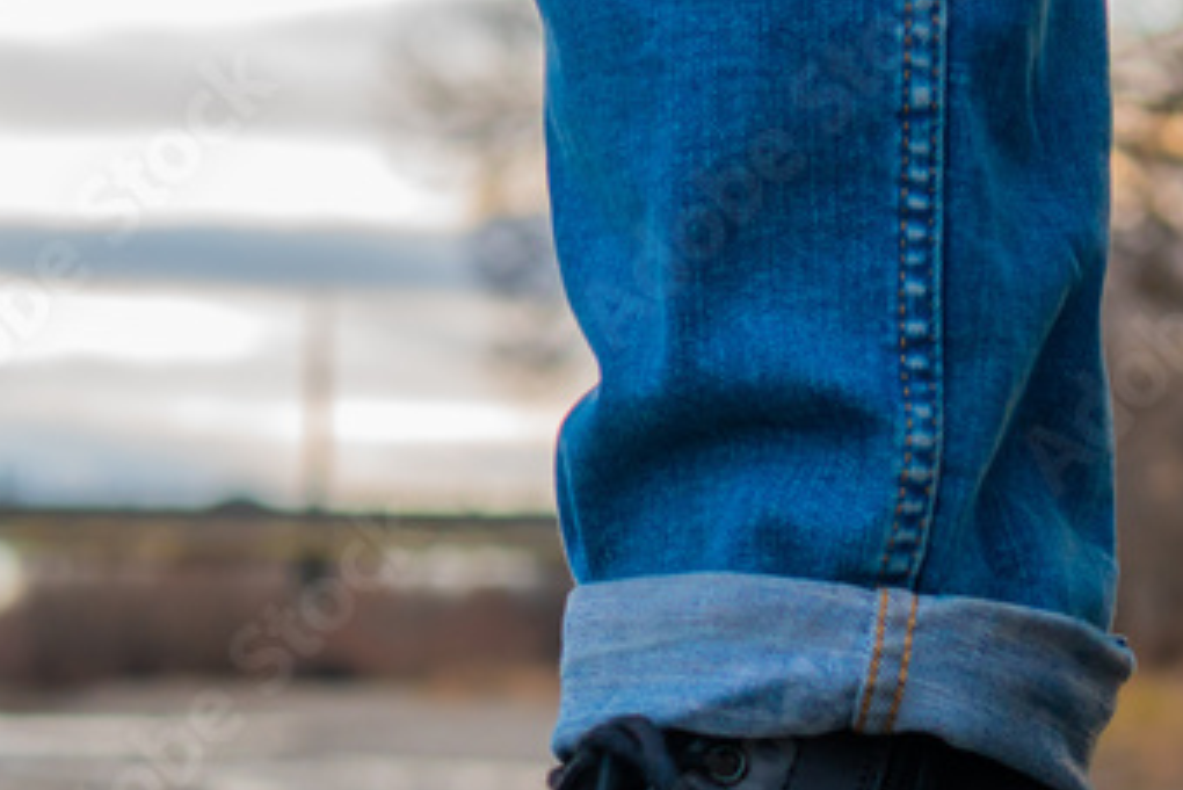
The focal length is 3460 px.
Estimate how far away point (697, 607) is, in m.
0.809
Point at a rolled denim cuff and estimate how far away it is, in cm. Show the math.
Location: (840, 669)
Edges: (568, 642), (1118, 690)
Apparent span = sqrt((1118 - 568)^2 + (690 - 642)^2) = 552 px
Physical span ≈ 12.9 cm
Depth = focal length * physical span / apparent span = 3460 * 12.9 / 552 = 80.9 cm
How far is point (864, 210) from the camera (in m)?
0.798
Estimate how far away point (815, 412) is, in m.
0.801
